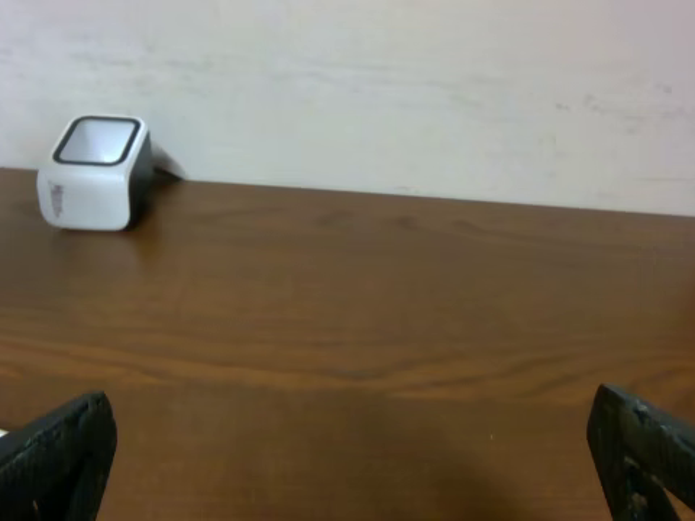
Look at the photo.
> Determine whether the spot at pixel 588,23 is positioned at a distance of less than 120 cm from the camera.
Yes.
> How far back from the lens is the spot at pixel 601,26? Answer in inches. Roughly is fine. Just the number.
20
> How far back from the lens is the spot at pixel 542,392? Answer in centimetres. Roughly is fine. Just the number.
33
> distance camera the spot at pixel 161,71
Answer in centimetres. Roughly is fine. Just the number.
53
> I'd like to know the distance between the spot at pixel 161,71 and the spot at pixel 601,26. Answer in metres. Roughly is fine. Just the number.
0.49
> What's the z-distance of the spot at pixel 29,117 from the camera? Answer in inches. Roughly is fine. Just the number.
22
